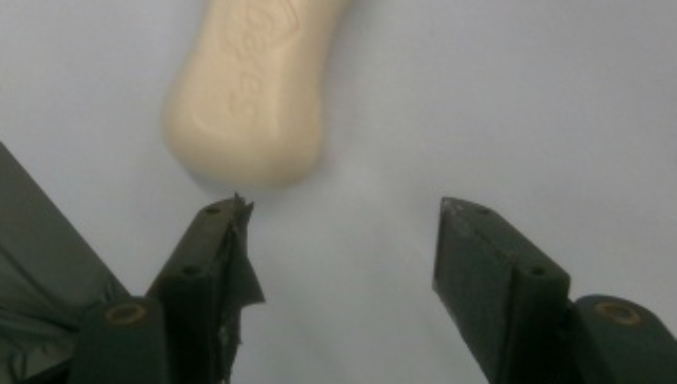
| distance from the surface at (382, 91) to the soap bar at pixel (265, 66) | 42 millimeters |
| the soap bar at pixel (265, 66) camera distance | 128 millimeters |
| distance camera to the surface at (407, 95) | 151 millimeters |
| sensor-to-surface at (430, 240) distance | 154 millimeters |
| farther target (the surface at (638, 150), the surface at (279, 7)) | The surface at (638, 150) |
| the surface at (382, 91) camera range | 151 millimeters |
